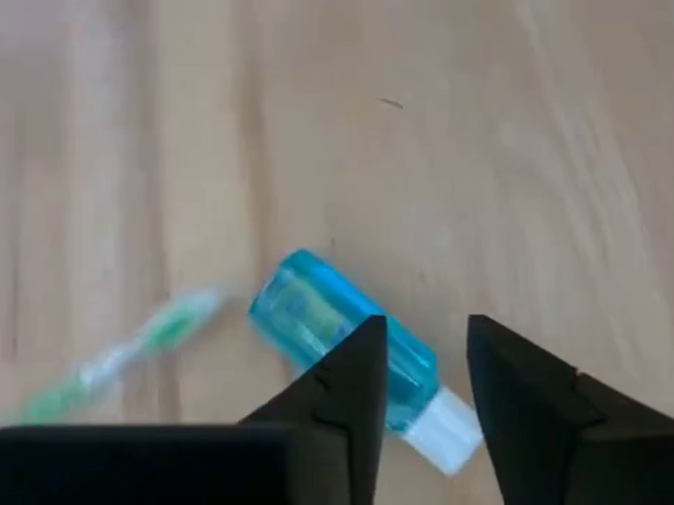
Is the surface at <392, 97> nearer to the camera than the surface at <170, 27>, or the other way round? the surface at <392, 97>
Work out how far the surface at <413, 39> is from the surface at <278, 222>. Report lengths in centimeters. roughly 9.3 cm
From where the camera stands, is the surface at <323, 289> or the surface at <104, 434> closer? the surface at <104, 434>
